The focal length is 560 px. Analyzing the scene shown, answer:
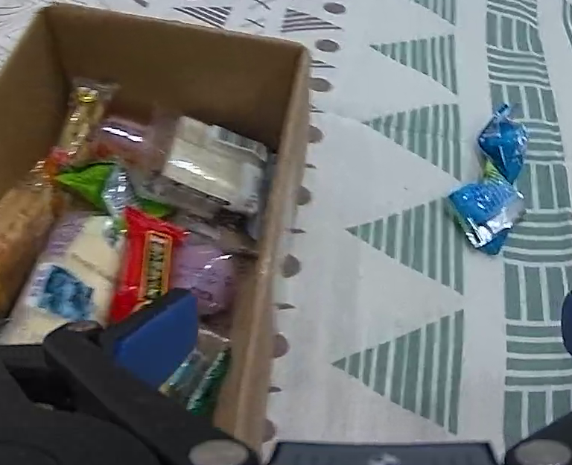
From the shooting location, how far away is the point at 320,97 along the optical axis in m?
0.38

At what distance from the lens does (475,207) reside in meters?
0.32

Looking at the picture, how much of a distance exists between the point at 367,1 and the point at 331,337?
0.29m

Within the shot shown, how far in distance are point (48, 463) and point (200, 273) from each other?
21.9 cm

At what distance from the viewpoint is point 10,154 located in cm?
27.0

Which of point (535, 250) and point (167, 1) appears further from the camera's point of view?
point (167, 1)

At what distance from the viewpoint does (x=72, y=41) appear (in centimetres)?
28.2

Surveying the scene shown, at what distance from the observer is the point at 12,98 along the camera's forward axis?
25.8 cm

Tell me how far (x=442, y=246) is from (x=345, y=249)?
6.1 centimetres

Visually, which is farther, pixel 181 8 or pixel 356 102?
pixel 181 8

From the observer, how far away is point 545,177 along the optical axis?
0.36 meters

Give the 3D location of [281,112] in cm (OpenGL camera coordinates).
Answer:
(-0.3, 6.5, -29.5)

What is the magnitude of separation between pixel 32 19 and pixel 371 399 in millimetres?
269

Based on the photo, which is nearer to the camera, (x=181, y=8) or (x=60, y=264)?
(x=60, y=264)

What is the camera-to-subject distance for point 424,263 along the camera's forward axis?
323 millimetres

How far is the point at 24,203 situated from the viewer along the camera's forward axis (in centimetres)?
26.6

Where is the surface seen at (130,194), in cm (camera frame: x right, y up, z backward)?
(-8.3, 1.9, -28.8)

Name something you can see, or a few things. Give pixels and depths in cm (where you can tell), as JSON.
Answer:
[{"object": "white-and-blue packet", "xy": [65, 287], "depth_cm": 23.8}, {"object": "open cardboard box", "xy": [285, 141], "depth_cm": 23.4}, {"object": "long golden biscuit pack", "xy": [6, 238], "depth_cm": 24.2}, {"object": "green wrapper", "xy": [88, 179], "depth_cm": 28.6}, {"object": "red bar wrapper", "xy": [147, 261], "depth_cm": 26.2}, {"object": "clear-wrapped pale snack", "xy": [218, 160]}]
